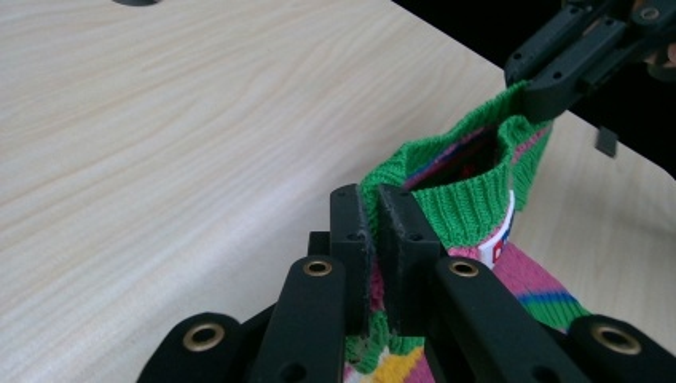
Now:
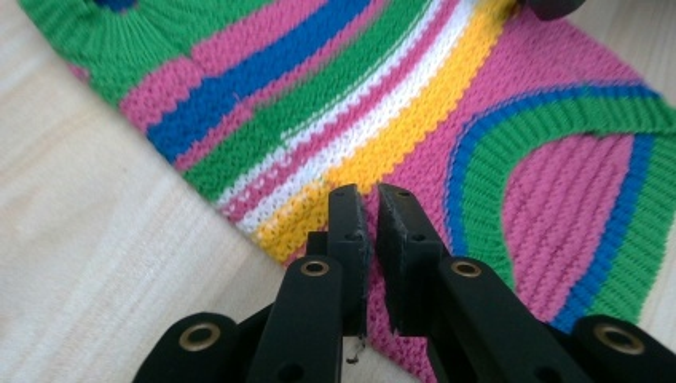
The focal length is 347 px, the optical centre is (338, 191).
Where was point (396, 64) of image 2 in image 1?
hidden
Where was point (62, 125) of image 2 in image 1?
[181, 295]
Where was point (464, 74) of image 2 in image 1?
hidden
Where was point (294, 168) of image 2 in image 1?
hidden
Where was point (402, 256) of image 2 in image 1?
on the gripper
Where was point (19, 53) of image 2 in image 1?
[162, 240]
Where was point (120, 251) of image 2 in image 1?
out of view
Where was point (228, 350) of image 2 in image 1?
on the gripper
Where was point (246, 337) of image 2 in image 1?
on the gripper
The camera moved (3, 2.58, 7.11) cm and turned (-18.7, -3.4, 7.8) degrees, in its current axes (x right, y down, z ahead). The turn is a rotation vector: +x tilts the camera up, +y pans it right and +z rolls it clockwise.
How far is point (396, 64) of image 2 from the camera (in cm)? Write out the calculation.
Match in image 1: hidden, so can't triangulate
Depth by eye ~ 12.8 cm
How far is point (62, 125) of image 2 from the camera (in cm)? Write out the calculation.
Match in image 1: (181, 295)
Lens distortion: small
With the camera's turn undone = (181, 295) rotated by (18.7, 3.4, -7.8) degrees = (219, 195)
Shift in x = 219 - 62 = 157 px
Pixels from centre = 219 - 338 = -119 px
Depth = (focal length * move right - pixels from centre * move ahead) / shift = (347 * 3 - (-119) * 7.11) / 157 = (1041 - (-846.09)) / 157 = 1887.09 / 157 = 12.0 cm
